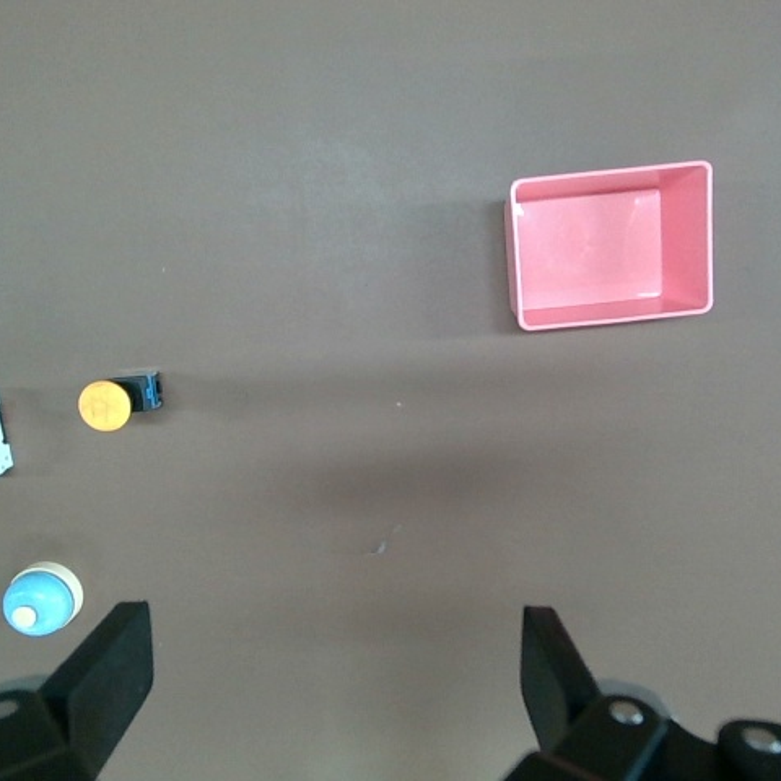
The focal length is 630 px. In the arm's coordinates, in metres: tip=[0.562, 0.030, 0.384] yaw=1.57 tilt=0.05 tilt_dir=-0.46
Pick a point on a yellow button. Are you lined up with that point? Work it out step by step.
Yellow button: pixel (104, 402)
Going straight down, the gripper lands at: (377, 390)
Gap right in the picture ≈ -0.204 m
Gap up in the picture ≈ 0.005 m
Picture right, in the arm's axes = (cos(yaw), sin(yaw)) = (cos(1.57), sin(1.57)) = (0.001, 1.000)
Picture up, in the arm's axes = (-sin(yaw), cos(yaw)) = (-1.000, 0.001)
Move = gap right × picture right + gap up × picture up = -0.204 × (0.001, 1.000) + 0.005 × (-1.000, 0.001) = (-0.005, -0.204) m
Target = tip + move = (0.562, 0.030) + (-0.005, -0.204) = (0.557, -0.174) m
Length of the move = √((-0.005)² + (-0.204)²) = 0.204 m
Lined up (within 0.02 m)? 0.204 ≥ 0.02, so no
